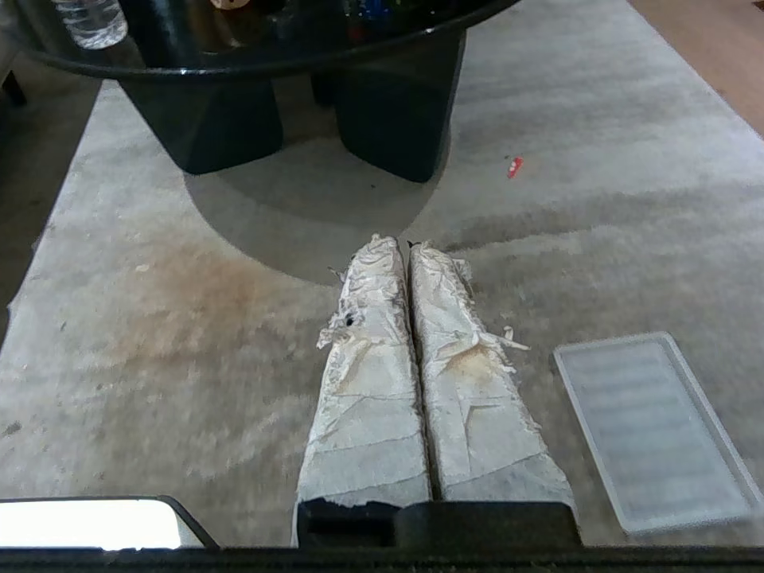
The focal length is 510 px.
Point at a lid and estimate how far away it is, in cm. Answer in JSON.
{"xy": [652, 430], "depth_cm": 70.8}
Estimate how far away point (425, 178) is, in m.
1.044
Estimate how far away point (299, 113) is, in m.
1.251
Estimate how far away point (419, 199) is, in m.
1.031
